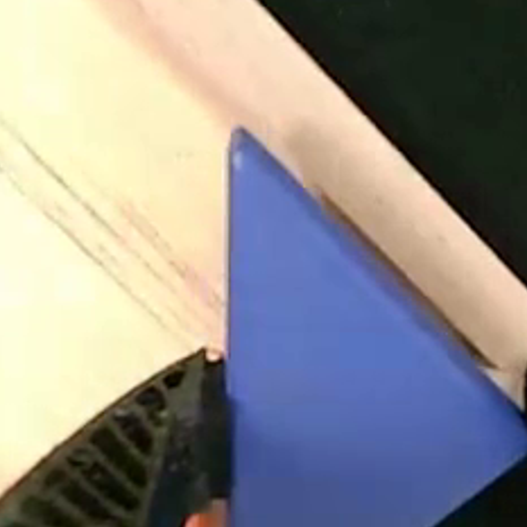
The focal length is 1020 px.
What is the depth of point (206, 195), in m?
0.128
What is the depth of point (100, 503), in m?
0.101
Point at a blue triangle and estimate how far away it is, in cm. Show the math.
Location: (372, 428)
Endpoints: (229, 400), (507, 400)
Apparent size = 507 - 229 = 278 px
Physical size ~ 3.3 cm
Distance = focal length * physical size / apparent size = 1020 * 3.3 / 278 = 12.1 cm
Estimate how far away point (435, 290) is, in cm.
13.1
